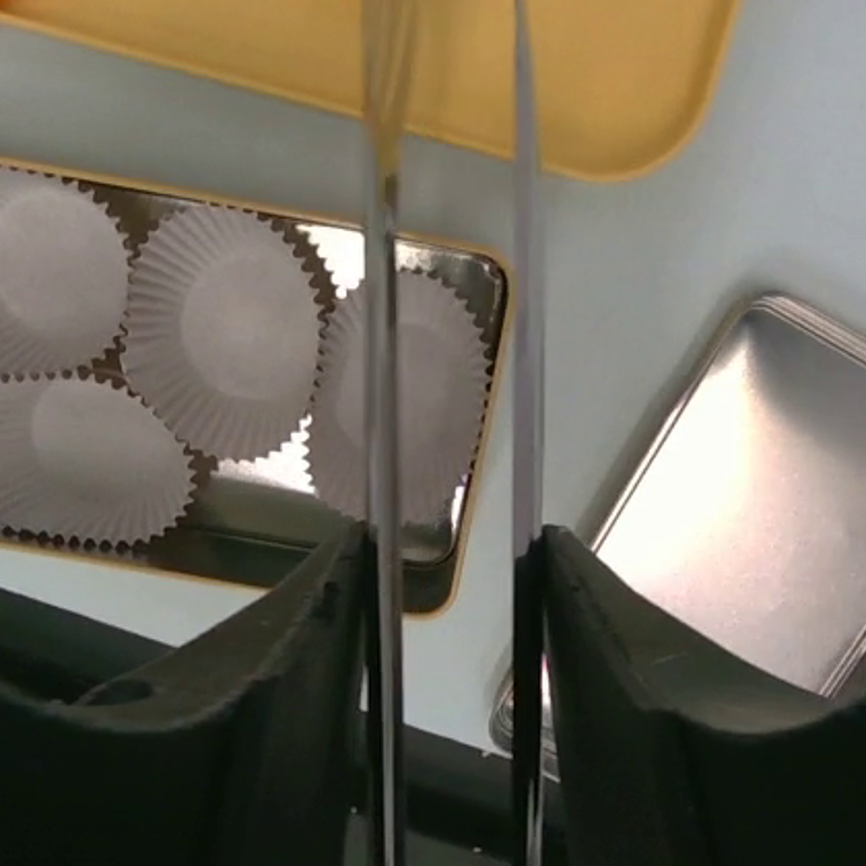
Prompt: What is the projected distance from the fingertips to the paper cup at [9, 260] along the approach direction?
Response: Around 13.5 cm

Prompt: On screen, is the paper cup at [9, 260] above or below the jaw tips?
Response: Above

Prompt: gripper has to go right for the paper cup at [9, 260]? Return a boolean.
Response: False

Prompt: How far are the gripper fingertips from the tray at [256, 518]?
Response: Around 14.7 cm

